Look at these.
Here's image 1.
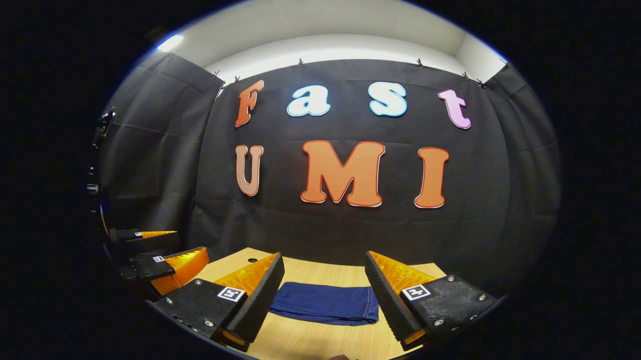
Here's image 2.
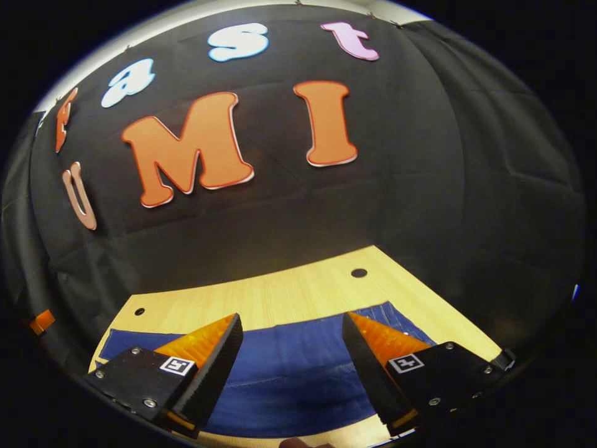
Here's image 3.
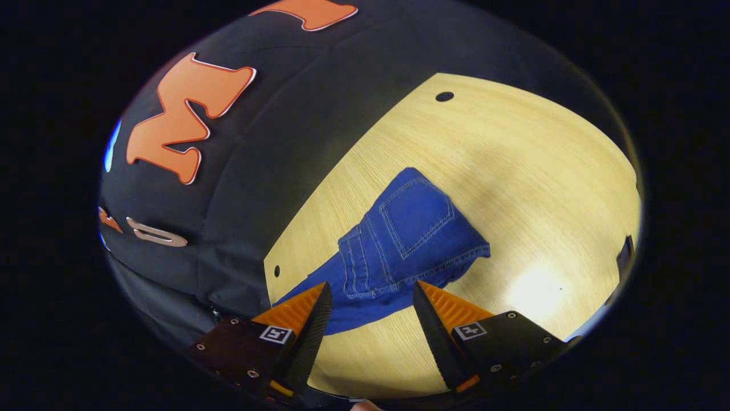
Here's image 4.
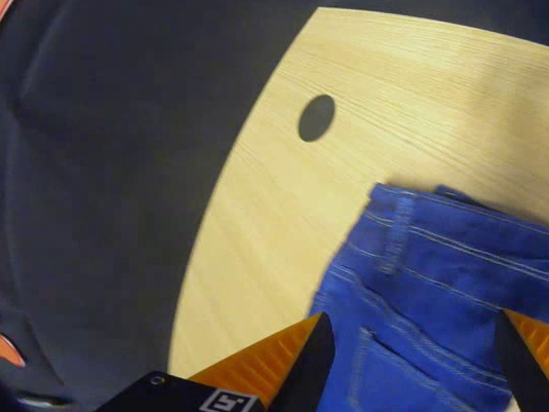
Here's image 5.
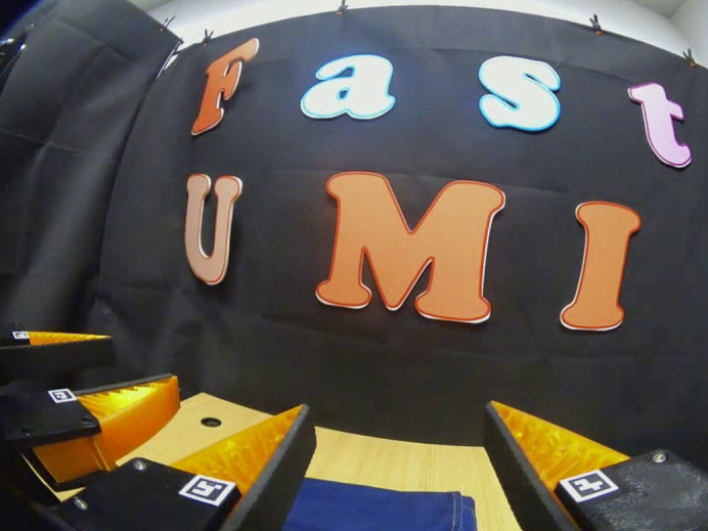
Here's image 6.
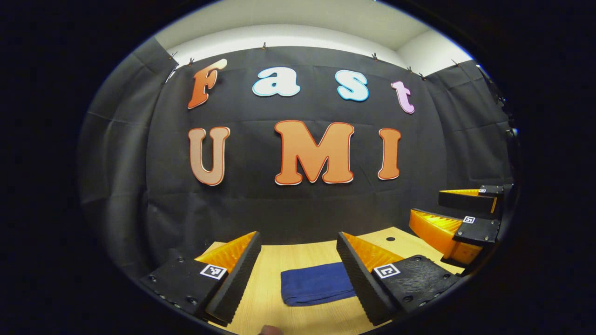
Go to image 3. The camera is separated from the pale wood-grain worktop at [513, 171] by 21 centimetres.
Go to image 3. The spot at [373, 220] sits 30 centimetres from the camera.
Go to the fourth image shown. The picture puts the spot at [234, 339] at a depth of 40 centimetres.
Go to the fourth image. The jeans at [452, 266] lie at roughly 18 centimetres from the camera.
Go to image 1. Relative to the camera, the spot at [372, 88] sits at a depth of 66 centimetres.
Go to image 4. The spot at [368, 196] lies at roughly 25 centimetres from the camera.
